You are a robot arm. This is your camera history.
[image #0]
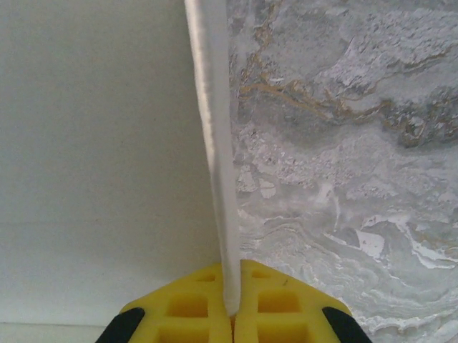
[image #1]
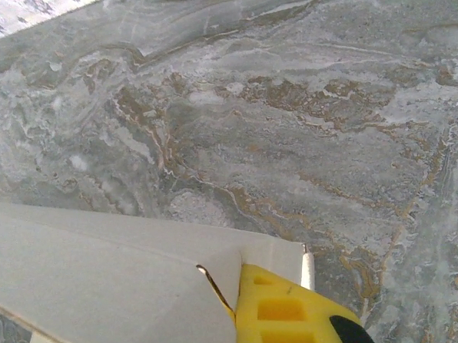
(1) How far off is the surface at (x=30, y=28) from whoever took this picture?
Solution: 0.487 meters.
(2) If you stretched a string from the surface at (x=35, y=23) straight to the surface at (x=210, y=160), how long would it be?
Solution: 0.439 meters.
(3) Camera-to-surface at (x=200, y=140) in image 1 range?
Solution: 0.269 meters.
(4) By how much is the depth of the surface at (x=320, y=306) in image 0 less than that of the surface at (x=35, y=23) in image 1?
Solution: 0.420 meters.
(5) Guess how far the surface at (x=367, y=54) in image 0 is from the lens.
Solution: 0.193 meters.
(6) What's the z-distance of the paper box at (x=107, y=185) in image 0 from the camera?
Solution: 0.103 meters.
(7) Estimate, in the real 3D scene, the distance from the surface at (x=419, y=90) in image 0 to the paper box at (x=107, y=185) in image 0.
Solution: 0.226 meters.
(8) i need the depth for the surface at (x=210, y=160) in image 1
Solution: 0.257 meters.
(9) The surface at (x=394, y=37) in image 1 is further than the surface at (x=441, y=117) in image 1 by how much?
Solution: 0.032 meters.
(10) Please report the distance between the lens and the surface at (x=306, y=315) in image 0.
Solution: 0.060 meters.
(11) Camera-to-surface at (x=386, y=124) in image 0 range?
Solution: 0.210 meters.
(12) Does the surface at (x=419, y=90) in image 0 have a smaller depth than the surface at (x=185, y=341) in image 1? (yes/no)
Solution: No.
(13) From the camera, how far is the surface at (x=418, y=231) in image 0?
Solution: 0.245 meters.
